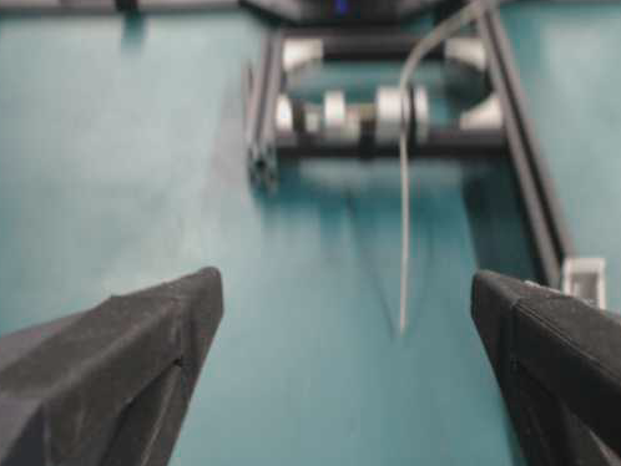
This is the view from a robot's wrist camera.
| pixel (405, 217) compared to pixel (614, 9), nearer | pixel (405, 217) |
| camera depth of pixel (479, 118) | 52.6 cm |
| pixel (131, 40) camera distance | 70.2 cm |
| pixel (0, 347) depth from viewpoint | 11.6 cm |
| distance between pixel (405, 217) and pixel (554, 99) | 19.0 cm |
